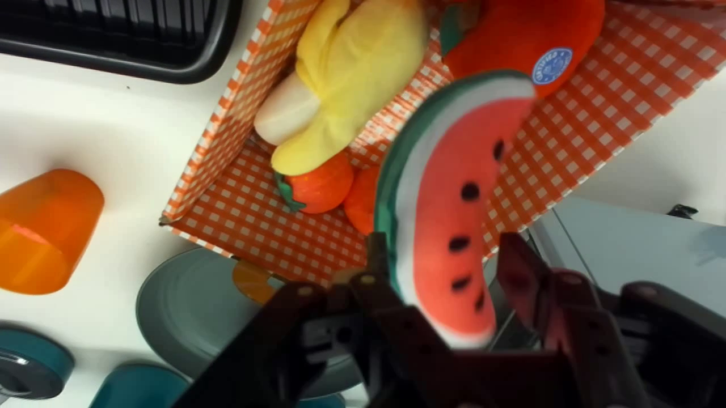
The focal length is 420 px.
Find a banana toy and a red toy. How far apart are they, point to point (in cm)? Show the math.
Banana toy: at (363, 73), depth: about 23.1 cm
Red toy: at (527, 34), depth: about 19.8 cm
Difference across the image: about 7.9 cm
Depth difference = 23.1 - 19.8 = 3.3 cm
Total distance = sqrt(difference across the image^2 + depth difference^2) = sqrt(7.9^2 + 3.3^2) = 8.6 cm
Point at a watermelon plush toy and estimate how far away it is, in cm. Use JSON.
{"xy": [454, 209], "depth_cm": 16.3}
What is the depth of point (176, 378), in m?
0.517
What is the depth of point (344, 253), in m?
0.311
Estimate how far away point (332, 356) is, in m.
0.119
